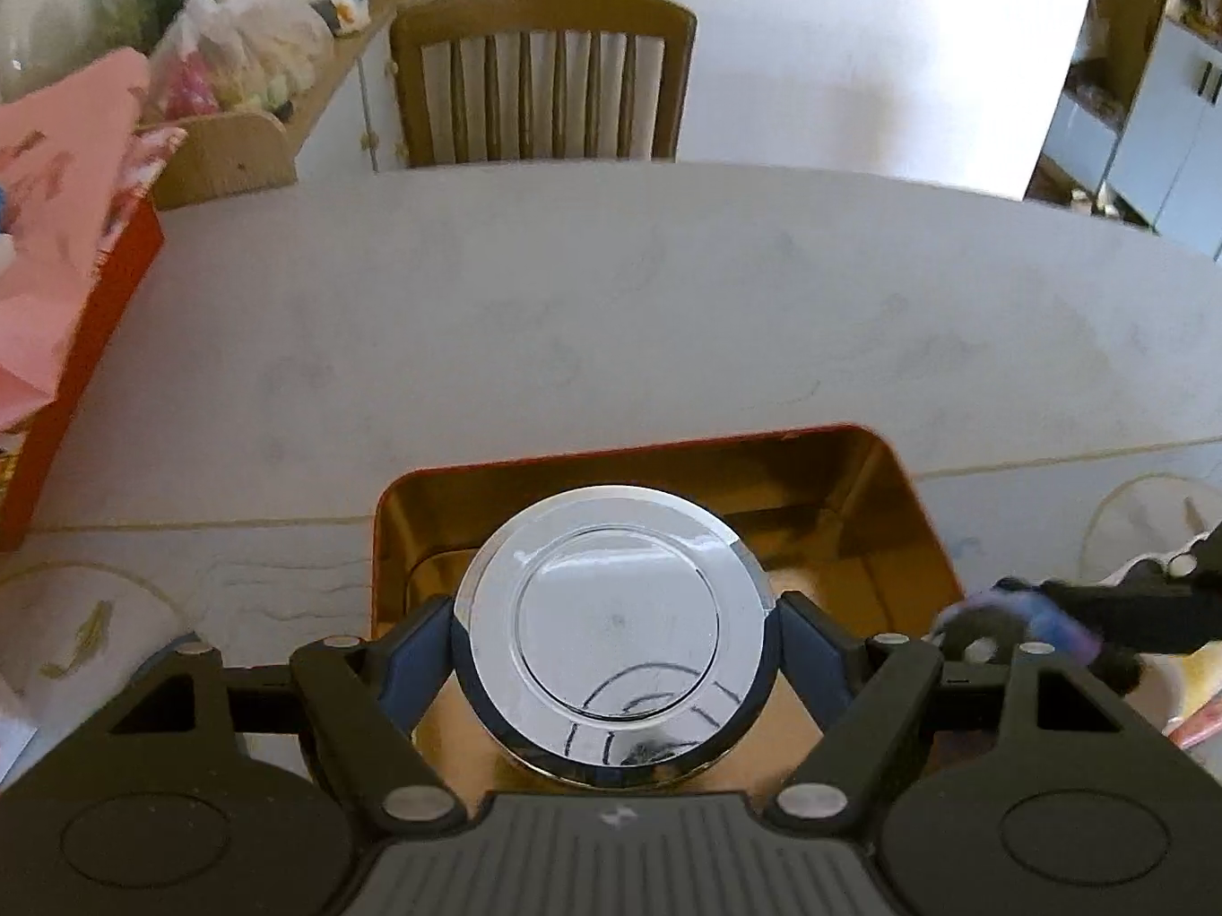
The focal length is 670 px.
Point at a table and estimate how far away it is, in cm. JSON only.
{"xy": [623, 295], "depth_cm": 37.7}
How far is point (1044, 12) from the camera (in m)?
0.90
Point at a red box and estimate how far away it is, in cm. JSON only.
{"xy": [86, 295], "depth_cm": 19.6}
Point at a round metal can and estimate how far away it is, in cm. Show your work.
Position in the image: (613, 644)
Opposite edges: (454, 652), (772, 620)
Apparent size = √((772 - 454)² + (652 - 620)²) = 320 px
Real size ≈ 6.7 cm
Depth = focal length × real size / apparent size = 670 × 6.7 / 320 = 14.0 cm
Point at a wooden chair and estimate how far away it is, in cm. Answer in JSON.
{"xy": [546, 8], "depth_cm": 83.2}
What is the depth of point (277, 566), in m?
0.26
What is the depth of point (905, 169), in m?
1.18
